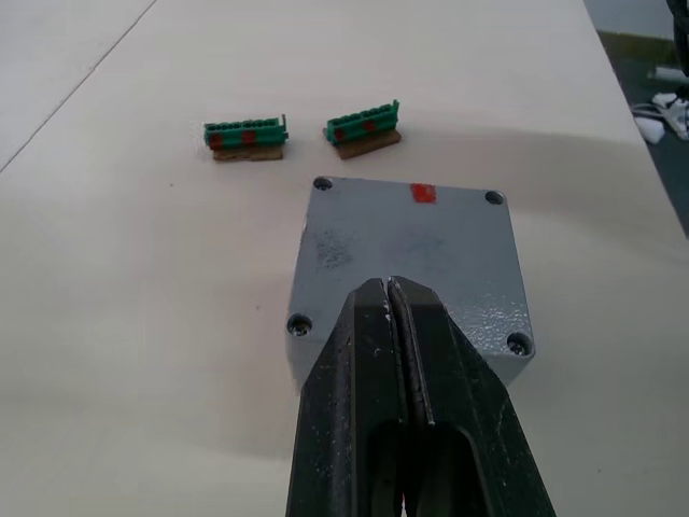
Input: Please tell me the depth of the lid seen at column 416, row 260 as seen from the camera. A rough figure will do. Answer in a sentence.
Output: From the lens, the lid seen at column 416, row 260 is about 5 inches away.
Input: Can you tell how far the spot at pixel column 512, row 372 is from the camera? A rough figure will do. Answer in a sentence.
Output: The estimated depth of the spot at pixel column 512, row 372 from the camera is 5 inches.
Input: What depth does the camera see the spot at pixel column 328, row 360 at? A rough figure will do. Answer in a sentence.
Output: The spot at pixel column 328, row 360 is at a depth of 3 inches.
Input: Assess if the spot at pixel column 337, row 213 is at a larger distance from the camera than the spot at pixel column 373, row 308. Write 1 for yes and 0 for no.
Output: 1
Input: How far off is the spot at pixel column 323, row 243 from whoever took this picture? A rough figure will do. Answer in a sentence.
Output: The depth of the spot at pixel column 323, row 243 is 5 inches.
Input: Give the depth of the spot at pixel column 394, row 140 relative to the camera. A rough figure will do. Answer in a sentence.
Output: The camera is separated from the spot at pixel column 394, row 140 by 10 inches.
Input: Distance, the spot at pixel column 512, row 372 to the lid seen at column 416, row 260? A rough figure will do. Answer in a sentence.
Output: The spot at pixel column 512, row 372 and the lid seen at column 416, row 260 sit about 2 inches from each other.
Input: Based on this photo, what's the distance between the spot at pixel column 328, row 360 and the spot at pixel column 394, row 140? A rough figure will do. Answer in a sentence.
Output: Taking depth into account, the spot at pixel column 328, row 360 and the spot at pixel column 394, row 140 are 8 inches apart.
